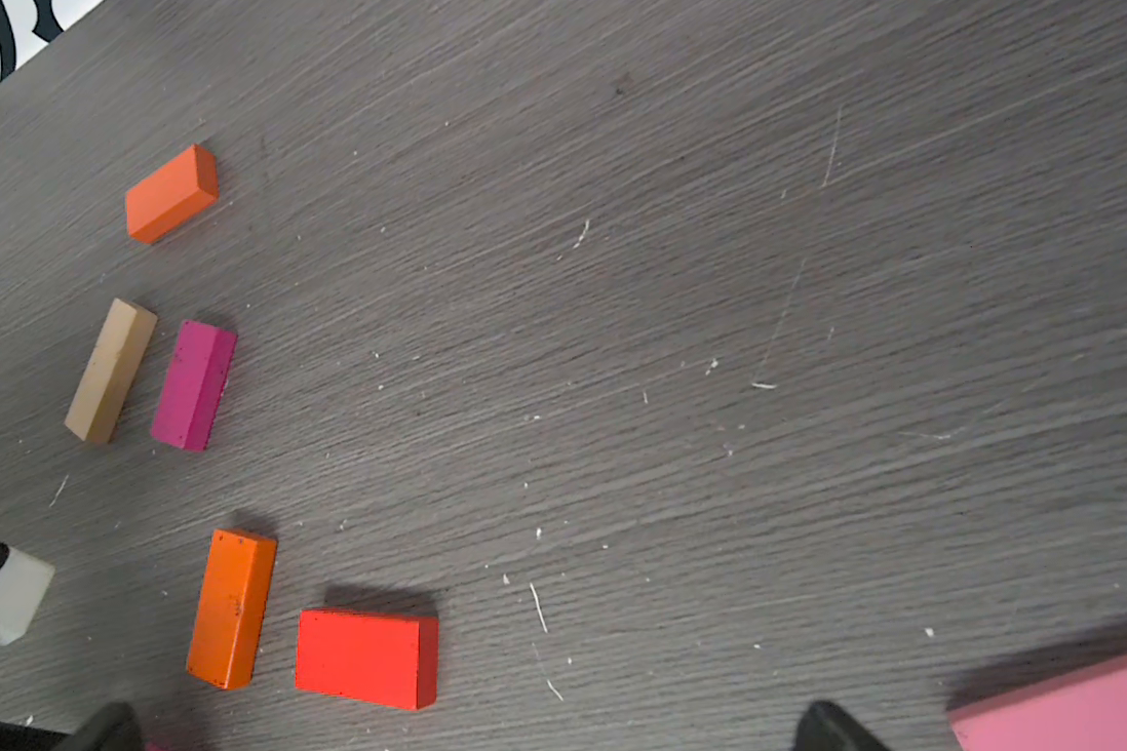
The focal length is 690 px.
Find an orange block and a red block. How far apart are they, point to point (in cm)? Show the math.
Orange block: at (179, 188), depth ~ 40.0 cm
Red block: at (363, 654), depth ~ 27.5 cm
Difference in the image plane ~ 23.7 cm
Depth difference = 40.0 - 27.5 = 12.5 cm
Straight-line distance = sqrt(difference in the image plane**2 + depth difference**2) = sqrt(23.7**2 + 12.5**2) = 26.8 cm
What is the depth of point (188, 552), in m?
0.354
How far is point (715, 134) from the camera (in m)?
0.266
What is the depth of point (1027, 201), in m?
0.213
